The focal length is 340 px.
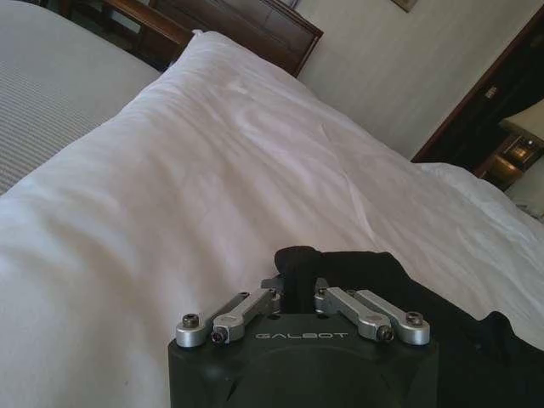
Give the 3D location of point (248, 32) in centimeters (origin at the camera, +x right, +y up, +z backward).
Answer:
(-18.5, 127.3, -240.8)

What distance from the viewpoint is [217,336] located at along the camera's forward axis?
12.6 cm

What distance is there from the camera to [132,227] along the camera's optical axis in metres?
0.201

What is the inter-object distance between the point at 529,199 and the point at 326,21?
2067 millimetres

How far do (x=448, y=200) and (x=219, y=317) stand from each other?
0.915 metres

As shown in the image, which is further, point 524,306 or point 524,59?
point 524,59

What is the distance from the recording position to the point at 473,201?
124.2cm

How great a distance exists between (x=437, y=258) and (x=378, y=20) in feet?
9.819

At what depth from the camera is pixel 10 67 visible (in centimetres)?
60.4

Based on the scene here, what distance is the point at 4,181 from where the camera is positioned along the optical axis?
402 millimetres

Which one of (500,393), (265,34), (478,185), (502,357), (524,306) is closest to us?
(500,393)

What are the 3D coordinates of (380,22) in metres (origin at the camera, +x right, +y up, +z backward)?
(0.910, 1.599, -2.854)

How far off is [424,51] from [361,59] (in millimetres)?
567

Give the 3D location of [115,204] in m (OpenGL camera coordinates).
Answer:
(-0.099, 0.003, -0.207)

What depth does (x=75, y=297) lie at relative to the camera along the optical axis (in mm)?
147

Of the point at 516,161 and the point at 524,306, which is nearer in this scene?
the point at 524,306

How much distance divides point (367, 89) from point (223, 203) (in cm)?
319.4

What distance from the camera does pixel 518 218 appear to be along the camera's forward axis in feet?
3.999

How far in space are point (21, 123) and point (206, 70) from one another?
1.081ft

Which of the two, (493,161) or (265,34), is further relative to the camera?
(265,34)

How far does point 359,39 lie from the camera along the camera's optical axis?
9.550 ft

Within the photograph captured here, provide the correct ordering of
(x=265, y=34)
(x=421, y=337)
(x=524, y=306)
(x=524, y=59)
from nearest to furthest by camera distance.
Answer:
(x=421, y=337), (x=524, y=306), (x=265, y=34), (x=524, y=59)

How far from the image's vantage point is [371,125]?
130.18 inches
